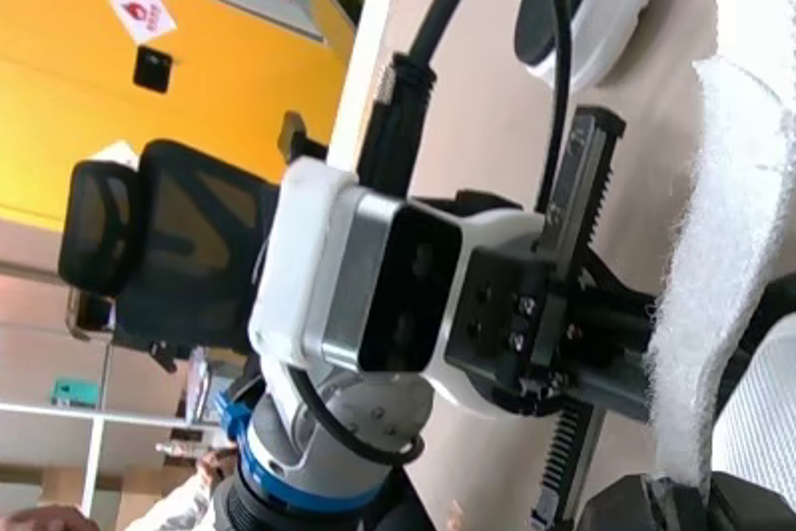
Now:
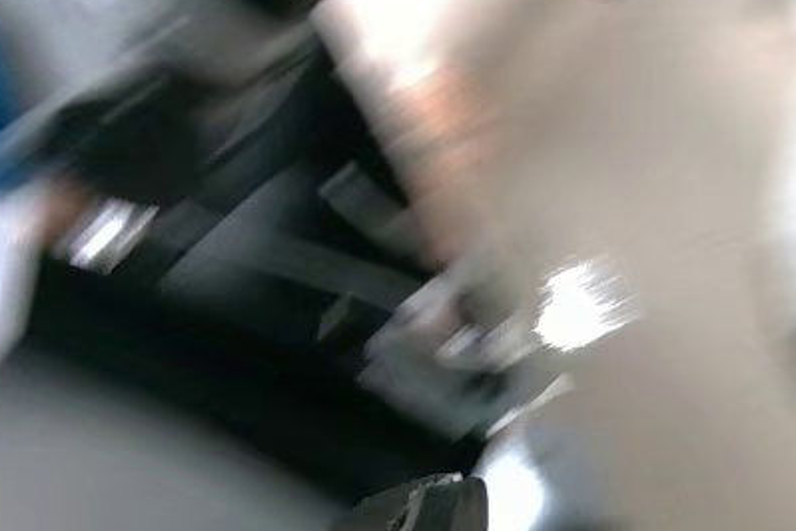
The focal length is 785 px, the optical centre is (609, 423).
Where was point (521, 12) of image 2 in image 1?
[497, 482]
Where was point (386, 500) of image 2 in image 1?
on the gripper
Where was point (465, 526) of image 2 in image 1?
on the gripper
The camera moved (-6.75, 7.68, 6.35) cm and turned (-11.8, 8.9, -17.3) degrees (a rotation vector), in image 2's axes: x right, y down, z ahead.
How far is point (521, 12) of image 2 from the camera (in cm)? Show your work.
In image 1: (497, 482)
Lens distortion: small
Corrected for the turn = (497, 482) rotated by (11.8, -8.9, 17.3) degrees = (380, 264)
Disparity in y = 264 − 12 = 252 px
Pixels from centre = 264 − 423 = -159 px
Depth = (focal length × move down − pixels from centre × move ahead) ÷ disparity = (785 × 7.68 − (-159) × 6.35) ÷ 252 = (6028.8 − (-1009.65)) ÷ 252 = 7038.45 ÷ 252 = 27.9 cm
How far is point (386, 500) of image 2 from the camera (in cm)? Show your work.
In image 1: it moves with the camera, so can't triangulate
Depth by eye ≈ 8.2 cm
